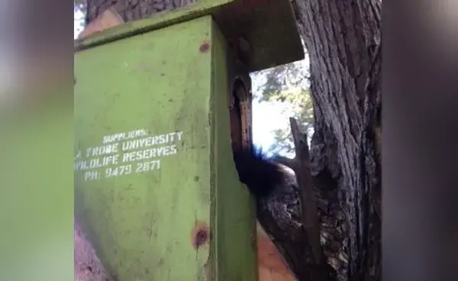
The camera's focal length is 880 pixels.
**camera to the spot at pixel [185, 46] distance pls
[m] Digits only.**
1.62

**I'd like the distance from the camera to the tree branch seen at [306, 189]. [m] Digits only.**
1.61

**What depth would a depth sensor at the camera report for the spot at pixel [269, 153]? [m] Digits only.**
1.64

